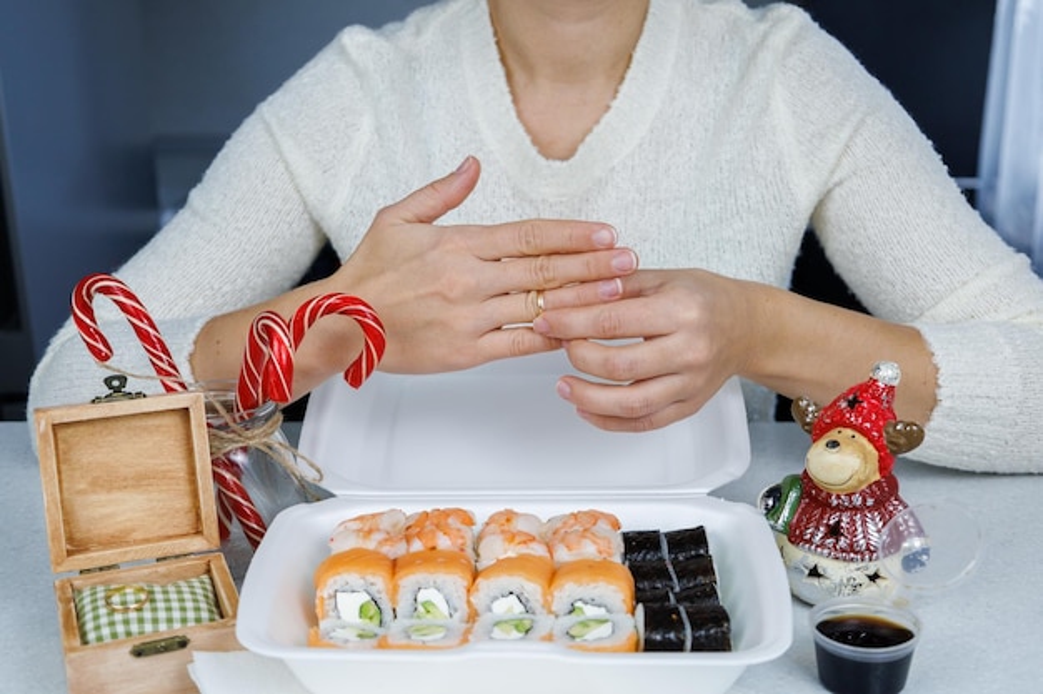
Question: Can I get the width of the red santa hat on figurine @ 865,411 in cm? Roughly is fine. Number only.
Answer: 4

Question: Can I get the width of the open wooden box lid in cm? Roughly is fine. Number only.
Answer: 8

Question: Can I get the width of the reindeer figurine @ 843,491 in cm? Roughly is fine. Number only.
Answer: 7

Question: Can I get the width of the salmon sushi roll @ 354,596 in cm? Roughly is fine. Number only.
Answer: 4

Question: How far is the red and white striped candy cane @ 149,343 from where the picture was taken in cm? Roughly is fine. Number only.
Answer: 99

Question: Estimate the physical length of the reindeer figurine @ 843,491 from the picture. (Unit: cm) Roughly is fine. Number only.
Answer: 12

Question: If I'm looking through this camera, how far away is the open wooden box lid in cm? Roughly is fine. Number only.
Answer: 94

